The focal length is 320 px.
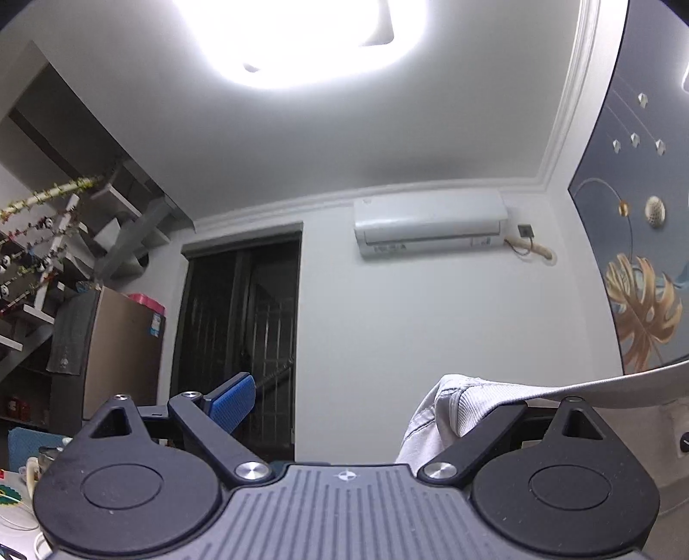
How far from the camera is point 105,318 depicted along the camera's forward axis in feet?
4.774

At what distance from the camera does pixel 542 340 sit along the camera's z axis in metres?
1.388

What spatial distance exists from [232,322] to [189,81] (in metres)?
1.404

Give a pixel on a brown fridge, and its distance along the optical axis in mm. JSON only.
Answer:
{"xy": [120, 353], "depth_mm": 1530}

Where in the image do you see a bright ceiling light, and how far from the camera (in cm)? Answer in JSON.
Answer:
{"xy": [301, 38], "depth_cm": 95.0}

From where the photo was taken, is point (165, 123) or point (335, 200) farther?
point (335, 200)

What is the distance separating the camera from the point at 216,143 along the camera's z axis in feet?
4.760

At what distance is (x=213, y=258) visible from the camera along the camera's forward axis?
7.066 ft

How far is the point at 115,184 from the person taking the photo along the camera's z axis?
1734 mm

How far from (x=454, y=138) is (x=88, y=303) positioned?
224.6 cm

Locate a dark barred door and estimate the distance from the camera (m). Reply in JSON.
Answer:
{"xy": [241, 336], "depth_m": 1.903}

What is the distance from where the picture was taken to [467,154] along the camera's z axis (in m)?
1.497

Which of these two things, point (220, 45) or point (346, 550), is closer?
point (346, 550)

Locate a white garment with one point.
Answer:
(448,400)

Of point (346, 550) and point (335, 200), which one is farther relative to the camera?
point (335, 200)

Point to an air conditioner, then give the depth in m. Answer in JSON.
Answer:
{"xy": [430, 224], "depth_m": 1.486}

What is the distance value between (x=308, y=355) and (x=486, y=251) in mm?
1095

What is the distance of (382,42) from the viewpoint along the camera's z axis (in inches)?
38.01

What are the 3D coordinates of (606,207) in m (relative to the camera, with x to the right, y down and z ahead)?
(1.075, -0.384, 0.967)

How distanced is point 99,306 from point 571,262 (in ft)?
8.585

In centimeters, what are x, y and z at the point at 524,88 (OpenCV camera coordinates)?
(81.0, -97.3, 106.9)

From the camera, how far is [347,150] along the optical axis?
1.529 metres
